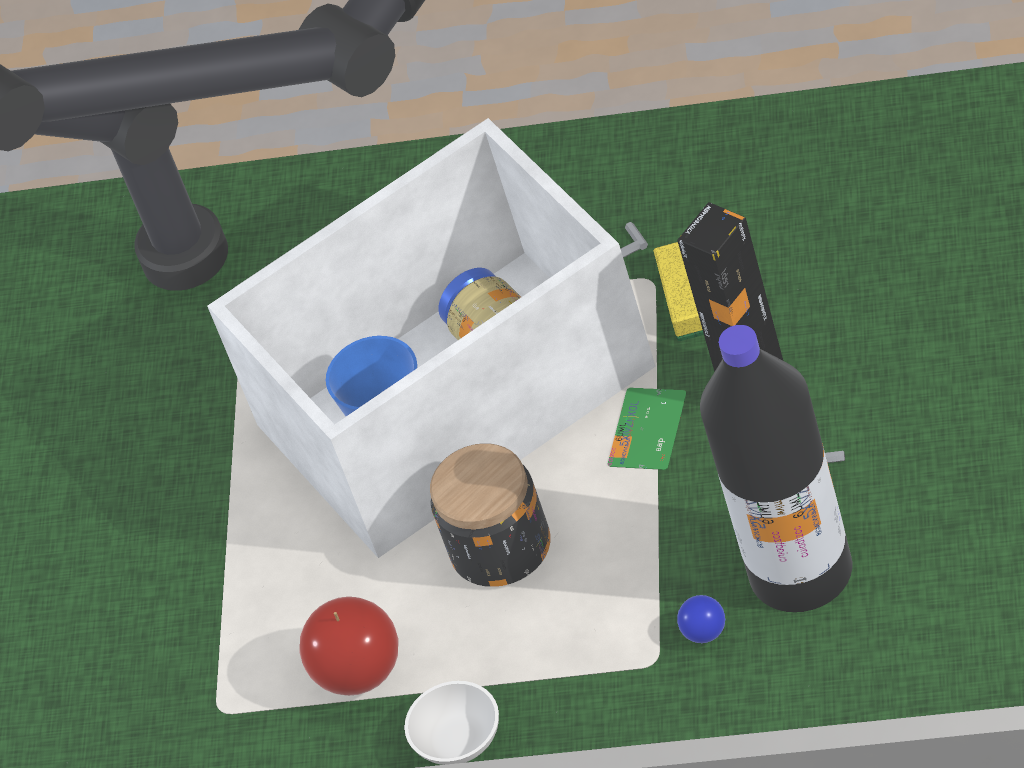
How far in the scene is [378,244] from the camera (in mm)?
3806

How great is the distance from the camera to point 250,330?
3.776 m

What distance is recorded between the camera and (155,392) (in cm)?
392.2

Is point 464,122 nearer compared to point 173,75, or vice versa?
point 173,75

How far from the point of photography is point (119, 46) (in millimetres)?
5544

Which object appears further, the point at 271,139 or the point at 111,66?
the point at 271,139

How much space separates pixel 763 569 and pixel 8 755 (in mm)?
667

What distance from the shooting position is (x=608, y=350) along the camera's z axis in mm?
3765

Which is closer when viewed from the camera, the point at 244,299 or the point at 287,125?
the point at 244,299

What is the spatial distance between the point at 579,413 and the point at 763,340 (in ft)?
0.610

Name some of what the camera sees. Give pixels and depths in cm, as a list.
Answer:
- box (726,279): 362.2 cm
- bowl (452,722): 362.3 cm

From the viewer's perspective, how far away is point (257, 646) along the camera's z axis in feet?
12.203

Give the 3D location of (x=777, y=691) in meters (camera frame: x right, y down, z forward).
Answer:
(0.218, 0.253, 3.578)

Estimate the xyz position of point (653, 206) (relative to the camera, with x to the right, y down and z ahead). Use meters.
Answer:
(0.128, -0.160, 3.934)

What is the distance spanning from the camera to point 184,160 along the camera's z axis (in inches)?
212.44

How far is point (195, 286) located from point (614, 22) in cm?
150.5

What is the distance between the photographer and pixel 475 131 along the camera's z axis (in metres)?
3.802

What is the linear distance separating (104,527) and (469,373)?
0.387 metres
